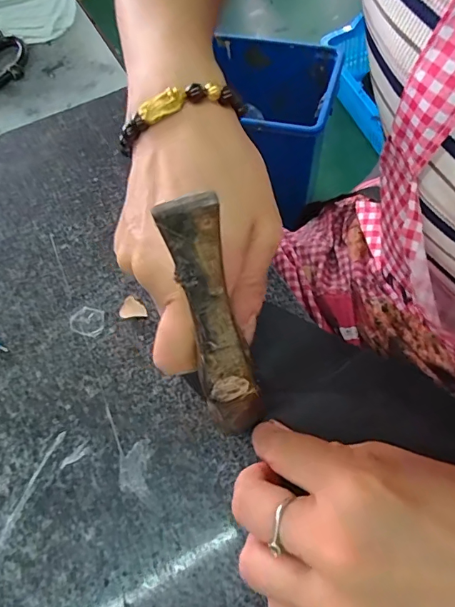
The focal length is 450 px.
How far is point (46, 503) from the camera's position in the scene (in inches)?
9.72

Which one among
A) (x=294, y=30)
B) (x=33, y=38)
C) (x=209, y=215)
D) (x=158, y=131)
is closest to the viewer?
(x=209, y=215)

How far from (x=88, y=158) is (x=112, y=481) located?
24.5 centimetres

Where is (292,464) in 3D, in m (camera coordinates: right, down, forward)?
(0.028, 0.065, 0.195)

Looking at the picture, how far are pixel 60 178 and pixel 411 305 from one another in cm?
27.7

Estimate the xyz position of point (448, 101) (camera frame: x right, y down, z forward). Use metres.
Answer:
(0.094, -0.087, 0.179)

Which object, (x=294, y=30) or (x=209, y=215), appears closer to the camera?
(x=209, y=215)

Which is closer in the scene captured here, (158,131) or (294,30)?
(158,131)

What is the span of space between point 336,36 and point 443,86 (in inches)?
53.36

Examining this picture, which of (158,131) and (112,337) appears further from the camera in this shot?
(112,337)

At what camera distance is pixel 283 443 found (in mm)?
206

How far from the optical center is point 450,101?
7.04 inches

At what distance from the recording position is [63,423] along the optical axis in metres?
0.27

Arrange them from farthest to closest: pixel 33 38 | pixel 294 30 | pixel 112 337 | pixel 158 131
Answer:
1. pixel 294 30
2. pixel 33 38
3. pixel 112 337
4. pixel 158 131

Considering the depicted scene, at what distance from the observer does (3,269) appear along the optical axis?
31.8 cm

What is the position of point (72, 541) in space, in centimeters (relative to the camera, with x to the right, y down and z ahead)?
(-7.5, 11.4, 23.8)

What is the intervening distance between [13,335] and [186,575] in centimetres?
17.1

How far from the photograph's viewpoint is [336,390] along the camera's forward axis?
0.26 meters

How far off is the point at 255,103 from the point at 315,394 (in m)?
0.88

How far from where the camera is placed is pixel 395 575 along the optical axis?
0.528 ft

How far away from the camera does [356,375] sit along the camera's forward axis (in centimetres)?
26.1

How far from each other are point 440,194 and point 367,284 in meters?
0.15

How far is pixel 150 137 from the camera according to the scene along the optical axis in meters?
0.20
